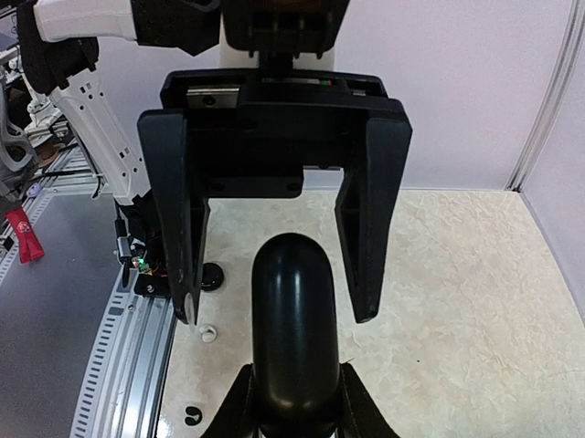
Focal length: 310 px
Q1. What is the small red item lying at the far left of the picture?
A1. A small red packet or wrapper

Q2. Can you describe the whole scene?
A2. A black two-jawed gripper hangs in the upper middle, with a glossy black rounded object in front of it at the bottom. Behind them is a pale marbled surface with a few small black and white pieces, backed by plain light walls. On the left are a white and black robot arm, metal rails, some electronics and a grey surface with a red item on it.

Q3. how far between the point near (295, 319) and the surface at (195, 168)
I need it in centimeters. Answer in JSON.
A3. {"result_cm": 8.4}

Q4. Depth estimate for the surface at (313, 209), please. I need it in centimeters. Answer in JSON.
A4. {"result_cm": 58.9}

Q5. Distance between the surface at (313, 209) and the surface at (106, 276) please
I need it in centimeters. Answer in JSON.
A5. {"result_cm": 40.9}

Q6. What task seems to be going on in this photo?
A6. A robot appears to be working over a marbled tabletop with a few small black and white objects on it, though the exact task isn't clear.

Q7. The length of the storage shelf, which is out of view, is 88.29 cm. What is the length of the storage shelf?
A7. 88.29 cm

